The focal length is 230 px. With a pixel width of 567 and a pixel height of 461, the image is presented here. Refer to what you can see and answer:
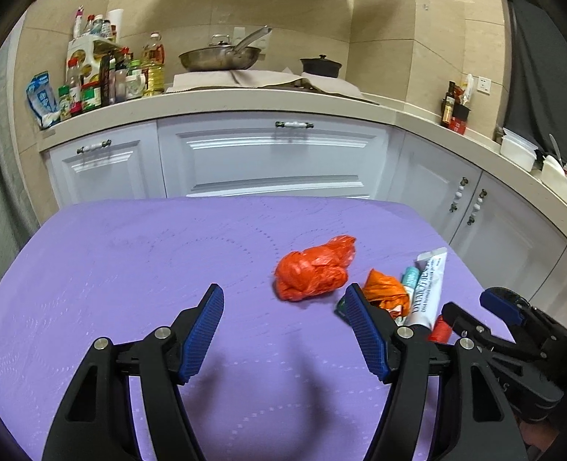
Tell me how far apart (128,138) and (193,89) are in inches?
8.84

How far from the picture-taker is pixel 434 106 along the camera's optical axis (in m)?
0.793

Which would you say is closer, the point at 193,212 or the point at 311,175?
the point at 193,212

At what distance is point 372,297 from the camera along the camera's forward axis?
0.199 m

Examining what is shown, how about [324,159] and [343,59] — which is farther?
[343,59]

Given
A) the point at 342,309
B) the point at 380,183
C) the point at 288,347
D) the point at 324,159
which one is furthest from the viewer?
the point at 380,183

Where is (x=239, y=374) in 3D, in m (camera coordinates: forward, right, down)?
(0.152, -0.035, 0.114)

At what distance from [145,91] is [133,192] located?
16.67 inches

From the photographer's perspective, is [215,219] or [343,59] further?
[343,59]

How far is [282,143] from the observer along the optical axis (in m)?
0.654

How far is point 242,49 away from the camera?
559 mm

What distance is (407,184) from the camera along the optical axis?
0.740 meters

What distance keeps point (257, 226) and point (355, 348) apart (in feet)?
0.670

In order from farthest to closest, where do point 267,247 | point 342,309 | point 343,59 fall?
point 343,59, point 267,247, point 342,309

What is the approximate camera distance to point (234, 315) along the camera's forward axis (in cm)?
19.8

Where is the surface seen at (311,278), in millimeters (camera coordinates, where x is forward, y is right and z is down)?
(201, 25, 43)

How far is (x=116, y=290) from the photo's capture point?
0.196 m

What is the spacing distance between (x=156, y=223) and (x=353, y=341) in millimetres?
301

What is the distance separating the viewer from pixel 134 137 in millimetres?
478

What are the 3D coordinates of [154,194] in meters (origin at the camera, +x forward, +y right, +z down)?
(0.601, -0.390, -0.109)

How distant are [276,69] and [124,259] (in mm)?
1139

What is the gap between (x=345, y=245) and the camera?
0.230 metres

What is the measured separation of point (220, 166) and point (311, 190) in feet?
1.080
